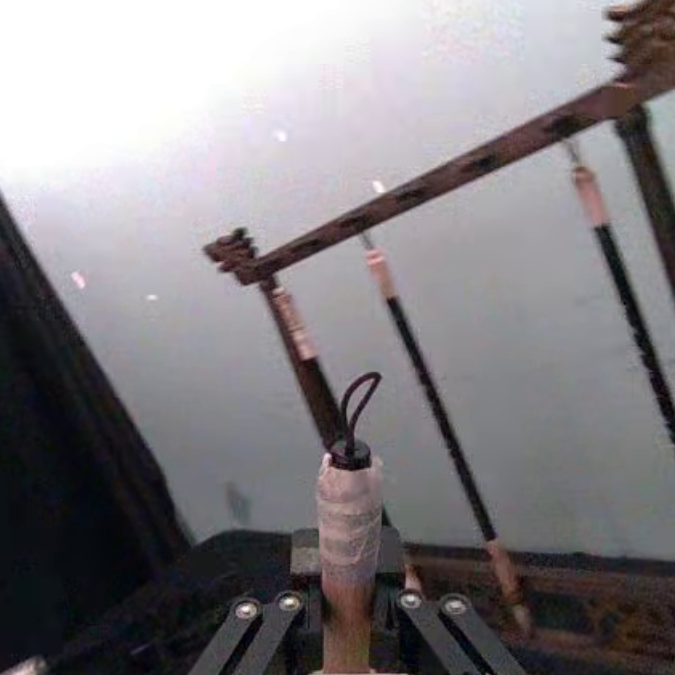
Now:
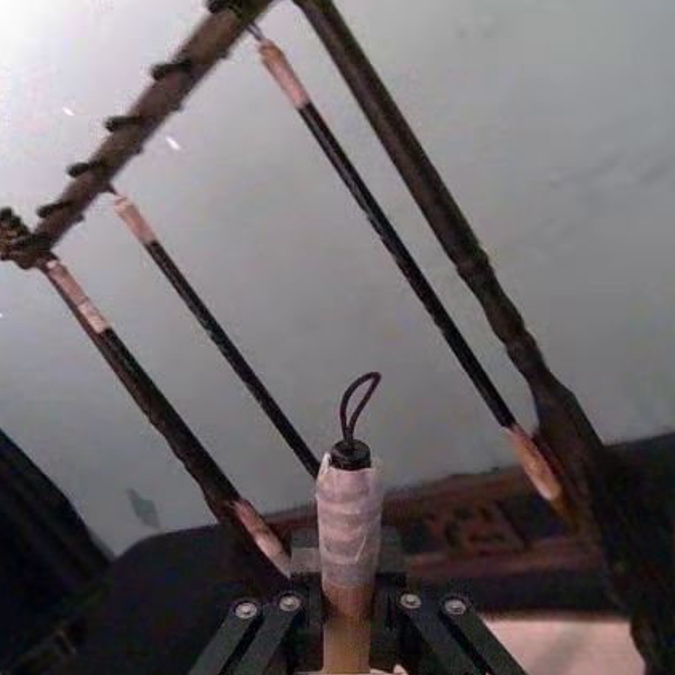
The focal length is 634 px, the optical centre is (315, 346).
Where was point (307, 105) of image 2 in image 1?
[604, 226]
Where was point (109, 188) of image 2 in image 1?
[363, 240]
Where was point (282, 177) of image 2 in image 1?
[482, 242]
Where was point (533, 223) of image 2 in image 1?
out of view
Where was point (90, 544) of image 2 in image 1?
[175, 526]
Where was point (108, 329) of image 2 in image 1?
[313, 358]
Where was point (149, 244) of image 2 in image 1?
[389, 299]
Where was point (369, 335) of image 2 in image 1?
[525, 404]
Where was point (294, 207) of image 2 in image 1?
[484, 271]
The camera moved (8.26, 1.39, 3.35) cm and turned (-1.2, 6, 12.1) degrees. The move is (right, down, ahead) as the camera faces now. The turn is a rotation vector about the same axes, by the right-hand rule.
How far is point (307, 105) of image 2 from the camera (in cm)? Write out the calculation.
In image 1: (604, 226)
Lens distortion: small
Without the rotation = (604, 226) rotated by (1.2, -6, -12.1) degrees = (498, 168)
Disparity in x = 498 − 307 = 191 px
Pixels from centre = 498 − 315 = 183 px
Depth = (focal length × move right − pixels from centre × move ahead) ÷ disparity = (634 × 8.26 − 183 × 3.35) ÷ 191 = (5236.84 − 613.05) ÷ 191 = 4623.79 ÷ 191 = 24.2 cm
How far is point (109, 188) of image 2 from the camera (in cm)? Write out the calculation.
In image 1: (363, 240)
Lens distortion: small
Without the rotation = (363, 240) rotated by (1.2, -6, -12.1) degrees = (272, 226)
Disparity in x = 272 − 109 = 163 px
Pixels from centre = 272 − 315 = -43 px
Depth = (focal length × move right − pixels from centre × move ahead) ÷ disparity = (634 × 8.26 − (-43) × 3.35) ÷ 163 = (5236.84 − (-144.05)) ÷ 163 = 5380.89 ÷ 163 = 33.0 cm
